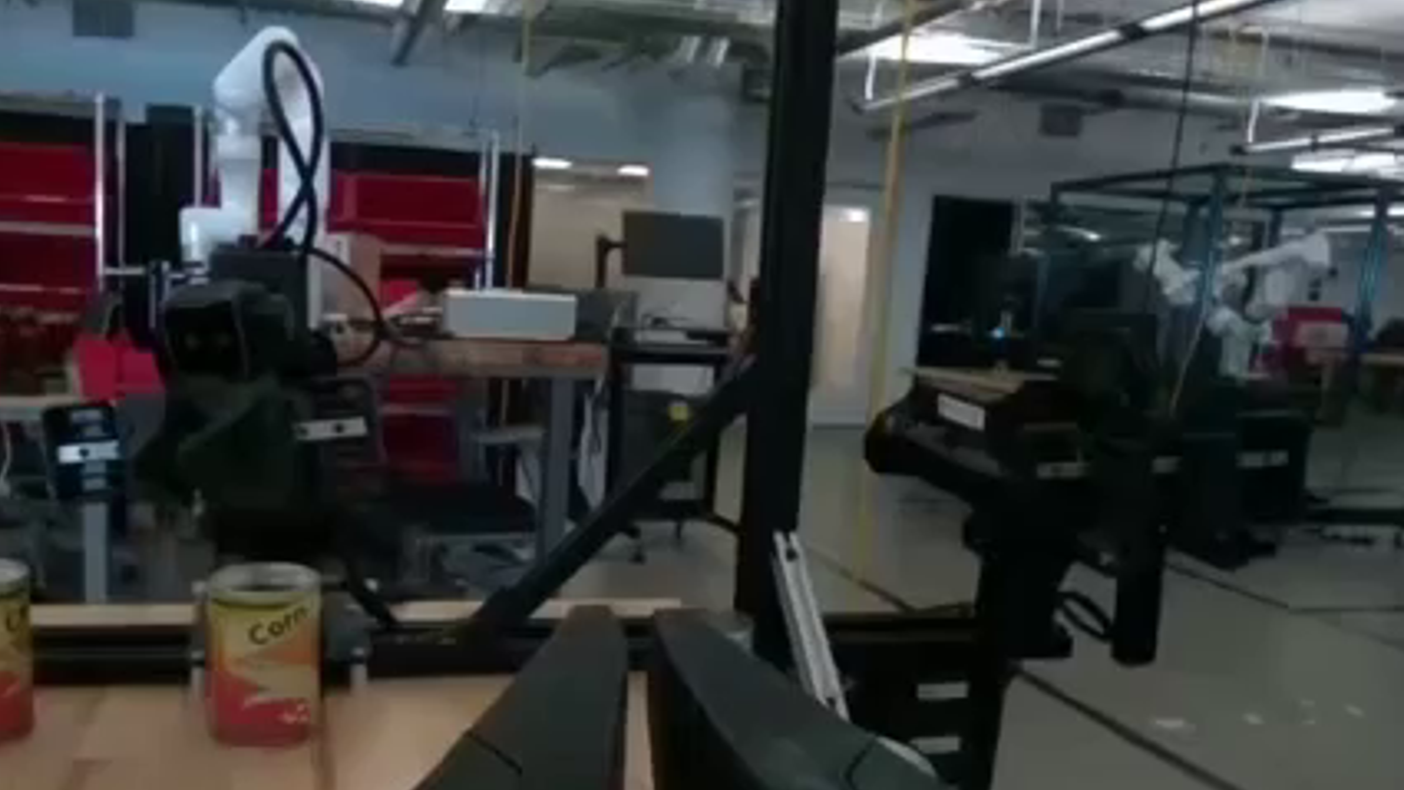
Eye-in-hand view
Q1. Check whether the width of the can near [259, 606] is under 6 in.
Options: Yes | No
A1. Yes

